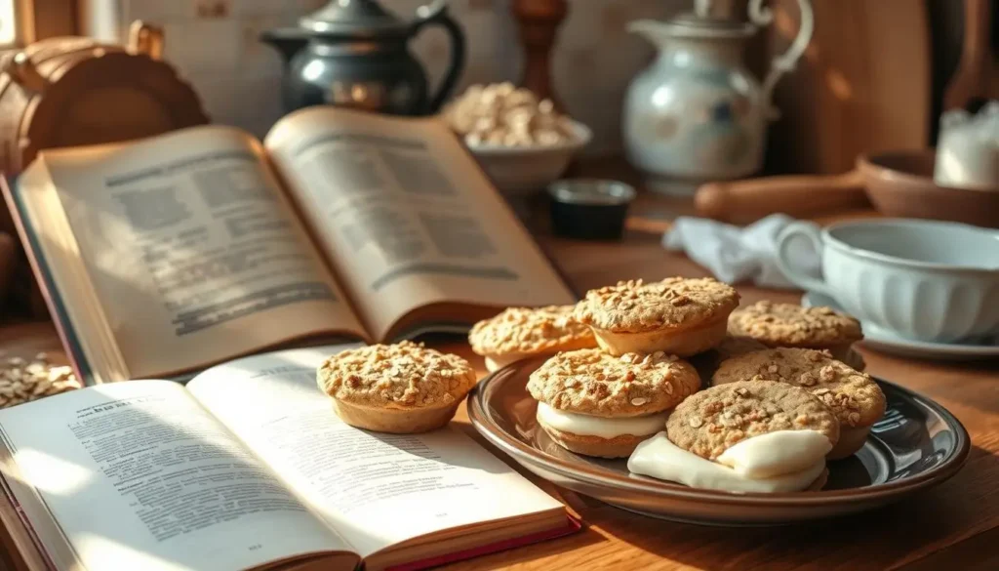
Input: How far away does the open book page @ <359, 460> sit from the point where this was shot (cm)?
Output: About 89.1 centimeters
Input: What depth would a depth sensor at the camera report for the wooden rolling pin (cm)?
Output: About 143.0 centimeters
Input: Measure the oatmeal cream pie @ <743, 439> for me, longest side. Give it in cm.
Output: About 9.4 centimeters
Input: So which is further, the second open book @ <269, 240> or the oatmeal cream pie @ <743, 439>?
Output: The second open book
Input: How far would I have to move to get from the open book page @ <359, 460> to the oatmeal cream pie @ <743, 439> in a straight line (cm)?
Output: About 18.8 centimeters
